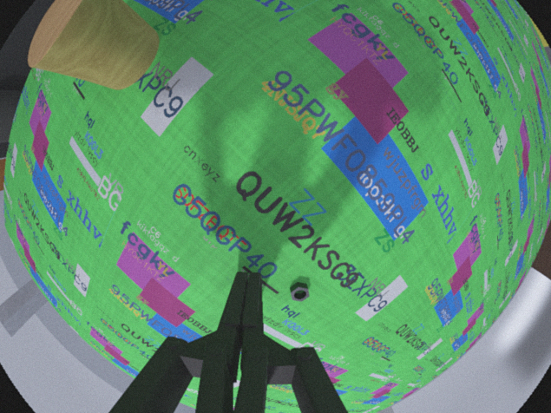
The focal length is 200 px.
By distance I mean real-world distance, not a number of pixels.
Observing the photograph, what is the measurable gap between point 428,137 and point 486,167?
0.078 metres

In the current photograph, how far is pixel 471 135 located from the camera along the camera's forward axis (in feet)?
0.265

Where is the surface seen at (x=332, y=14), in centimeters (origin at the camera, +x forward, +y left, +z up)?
(6.3, -2.9, 9.8)

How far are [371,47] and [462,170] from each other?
95 millimetres

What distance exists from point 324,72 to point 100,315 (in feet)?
0.825

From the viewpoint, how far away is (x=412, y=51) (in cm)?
6.8

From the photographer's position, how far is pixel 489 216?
3.86 inches

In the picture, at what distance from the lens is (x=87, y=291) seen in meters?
0.105

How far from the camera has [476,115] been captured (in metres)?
0.076

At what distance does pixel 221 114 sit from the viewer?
78mm

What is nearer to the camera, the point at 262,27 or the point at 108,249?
the point at 262,27

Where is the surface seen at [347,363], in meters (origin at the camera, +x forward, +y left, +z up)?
(0.131, -0.065, -0.142)

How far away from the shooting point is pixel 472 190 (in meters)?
0.091

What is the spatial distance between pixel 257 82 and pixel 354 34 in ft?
0.192

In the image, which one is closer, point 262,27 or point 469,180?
point 262,27

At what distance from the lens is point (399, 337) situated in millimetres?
126
